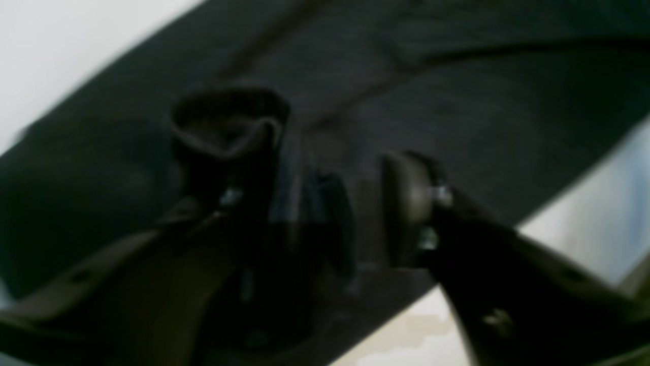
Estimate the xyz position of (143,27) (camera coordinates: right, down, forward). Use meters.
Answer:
(-0.099, -0.084, 0.144)

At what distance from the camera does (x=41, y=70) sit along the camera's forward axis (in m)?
0.136

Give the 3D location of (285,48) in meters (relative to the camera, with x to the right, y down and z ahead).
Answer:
(-0.024, -0.074, 0.149)

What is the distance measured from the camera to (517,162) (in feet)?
0.564

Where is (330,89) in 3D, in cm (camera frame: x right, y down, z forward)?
(0.0, -5.2, 14.9)

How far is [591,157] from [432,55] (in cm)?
12.6

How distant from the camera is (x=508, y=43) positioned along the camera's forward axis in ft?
0.579

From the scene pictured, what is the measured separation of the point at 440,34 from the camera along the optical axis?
0.170 metres

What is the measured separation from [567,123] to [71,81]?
29.0cm

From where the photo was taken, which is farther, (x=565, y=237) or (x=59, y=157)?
(x=565, y=237)

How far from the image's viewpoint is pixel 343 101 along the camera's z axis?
149 millimetres

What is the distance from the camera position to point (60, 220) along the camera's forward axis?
0.409 feet

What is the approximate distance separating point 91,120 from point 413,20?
184 mm

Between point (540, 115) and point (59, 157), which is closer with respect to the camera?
point (59, 157)

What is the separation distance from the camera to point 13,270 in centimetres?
12.0

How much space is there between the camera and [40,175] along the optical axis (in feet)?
0.406

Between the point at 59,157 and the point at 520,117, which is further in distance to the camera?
the point at 520,117

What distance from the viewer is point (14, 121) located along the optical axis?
5.20 inches

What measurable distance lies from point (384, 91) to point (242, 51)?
8.1 centimetres

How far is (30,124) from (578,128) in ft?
1.023

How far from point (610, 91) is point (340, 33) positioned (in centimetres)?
18.3
